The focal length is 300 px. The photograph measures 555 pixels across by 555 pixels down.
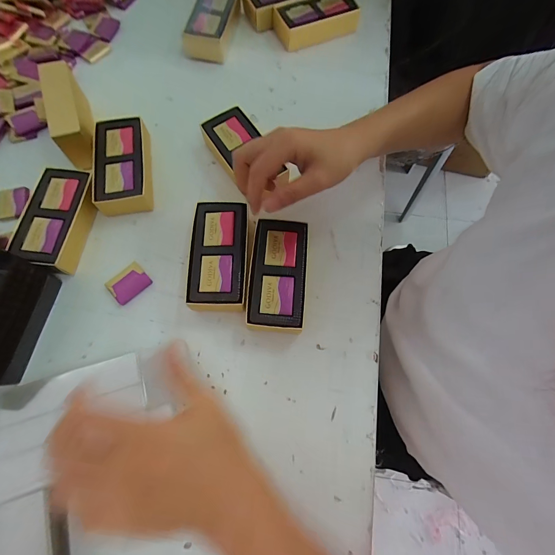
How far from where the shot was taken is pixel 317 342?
1.023 ft

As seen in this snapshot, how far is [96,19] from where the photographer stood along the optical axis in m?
0.458

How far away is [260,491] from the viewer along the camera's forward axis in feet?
0.652

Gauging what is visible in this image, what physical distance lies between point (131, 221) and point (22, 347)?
16.7 centimetres

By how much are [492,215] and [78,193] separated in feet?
1.384

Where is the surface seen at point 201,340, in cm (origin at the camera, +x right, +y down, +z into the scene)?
(-7.8, 6.4, 31.3)

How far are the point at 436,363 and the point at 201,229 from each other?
0.258 meters

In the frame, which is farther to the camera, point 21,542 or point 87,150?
point 87,150

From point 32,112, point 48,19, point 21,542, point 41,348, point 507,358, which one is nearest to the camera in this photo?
point 507,358

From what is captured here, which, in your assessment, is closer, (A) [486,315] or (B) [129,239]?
(A) [486,315]

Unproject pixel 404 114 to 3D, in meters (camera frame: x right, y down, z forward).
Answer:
(0.126, -0.162, 0.303)

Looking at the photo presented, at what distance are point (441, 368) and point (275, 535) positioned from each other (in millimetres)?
175

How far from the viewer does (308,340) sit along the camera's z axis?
12.31 inches

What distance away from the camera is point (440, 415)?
0.233 m

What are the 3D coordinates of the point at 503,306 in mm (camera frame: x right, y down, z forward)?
(169, 21, 228)

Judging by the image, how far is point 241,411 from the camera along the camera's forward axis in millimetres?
289

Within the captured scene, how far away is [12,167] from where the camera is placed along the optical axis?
382mm

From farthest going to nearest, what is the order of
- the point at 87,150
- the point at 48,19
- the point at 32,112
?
1. the point at 48,19
2. the point at 32,112
3. the point at 87,150

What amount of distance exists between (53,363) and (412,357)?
35.2 cm

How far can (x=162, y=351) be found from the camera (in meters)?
0.306

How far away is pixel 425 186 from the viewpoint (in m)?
1.064

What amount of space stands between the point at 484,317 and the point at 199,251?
0.855 feet
